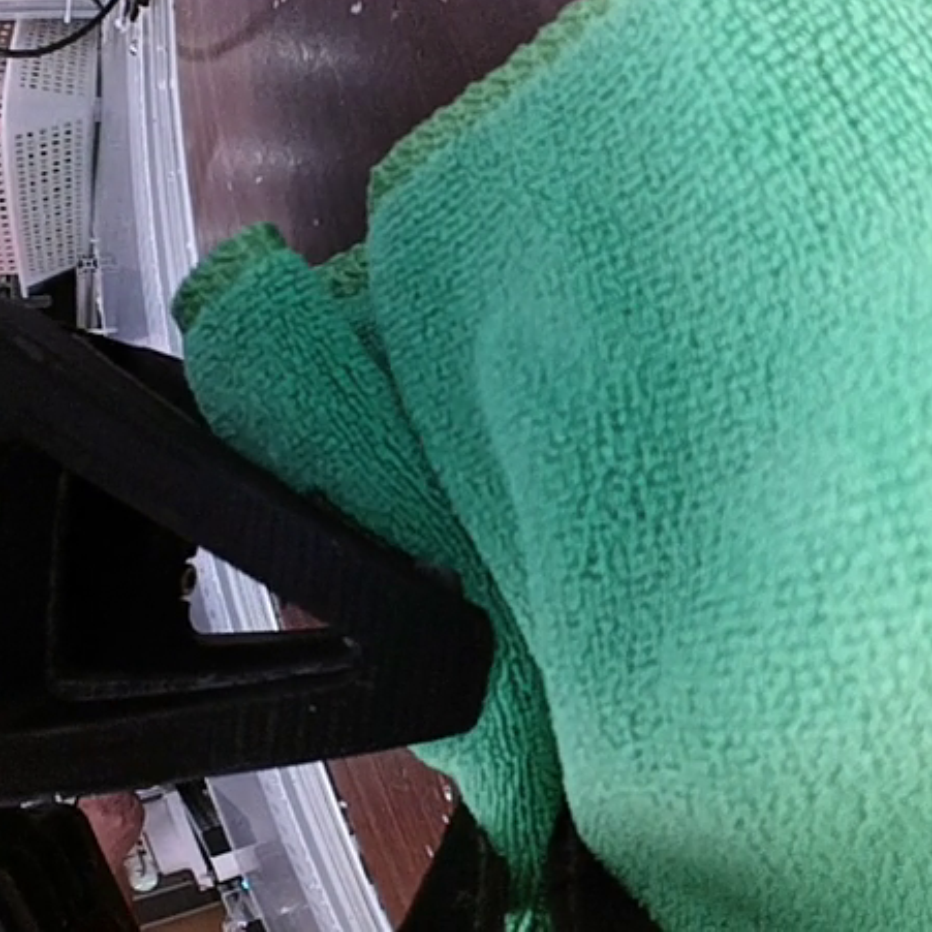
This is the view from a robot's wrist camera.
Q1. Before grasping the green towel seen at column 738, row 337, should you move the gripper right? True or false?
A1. True

